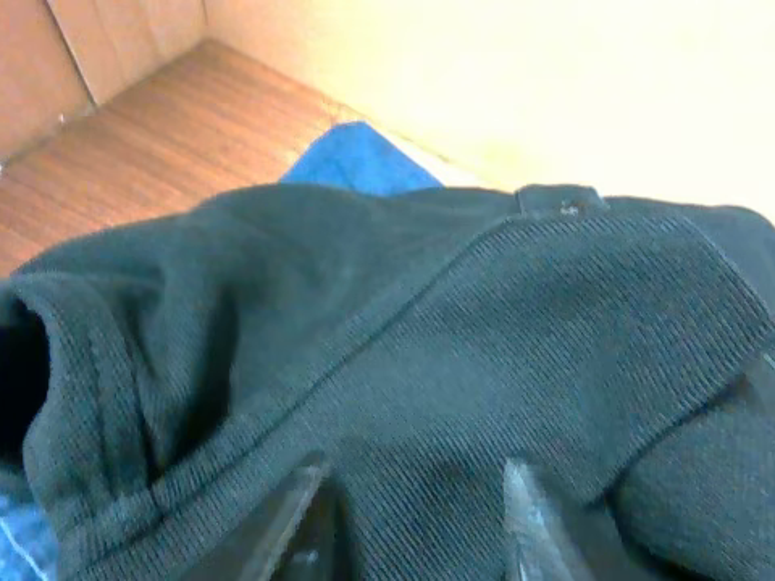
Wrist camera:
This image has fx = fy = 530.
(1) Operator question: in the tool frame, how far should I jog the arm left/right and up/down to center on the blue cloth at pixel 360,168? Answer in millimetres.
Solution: 26 mm to the left; 22 mm up
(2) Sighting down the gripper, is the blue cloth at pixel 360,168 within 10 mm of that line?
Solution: no
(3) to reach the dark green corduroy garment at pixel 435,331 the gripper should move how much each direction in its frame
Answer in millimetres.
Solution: 3 mm to the right; 16 mm up; 24 mm forward
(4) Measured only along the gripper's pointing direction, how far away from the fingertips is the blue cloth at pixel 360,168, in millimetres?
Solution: 146 mm
